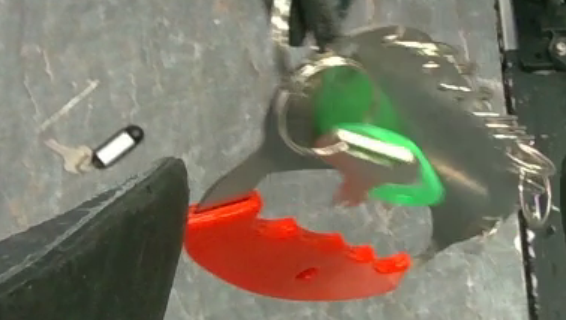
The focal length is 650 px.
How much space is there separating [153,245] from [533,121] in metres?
0.424

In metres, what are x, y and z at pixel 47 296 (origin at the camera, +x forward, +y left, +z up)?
(0.095, 0.031, -0.018)

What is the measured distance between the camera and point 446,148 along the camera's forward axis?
139 millimetres

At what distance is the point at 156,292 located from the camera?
136 mm

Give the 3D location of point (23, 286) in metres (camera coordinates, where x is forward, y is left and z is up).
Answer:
(0.089, 0.032, -0.016)

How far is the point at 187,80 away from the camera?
23.60 inches

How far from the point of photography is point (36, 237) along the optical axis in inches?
4.16

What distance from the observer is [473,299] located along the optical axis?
436 mm

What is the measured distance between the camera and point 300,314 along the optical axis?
0.463m

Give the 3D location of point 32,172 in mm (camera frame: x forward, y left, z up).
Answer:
(585, 208, -9)

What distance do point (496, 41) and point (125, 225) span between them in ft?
1.596

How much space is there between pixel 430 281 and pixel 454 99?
33.5cm

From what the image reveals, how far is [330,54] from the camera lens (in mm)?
126

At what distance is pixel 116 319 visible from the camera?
0.118 metres

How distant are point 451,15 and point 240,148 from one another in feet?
0.733

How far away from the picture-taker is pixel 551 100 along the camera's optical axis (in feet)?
1.627

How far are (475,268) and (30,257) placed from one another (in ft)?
1.292
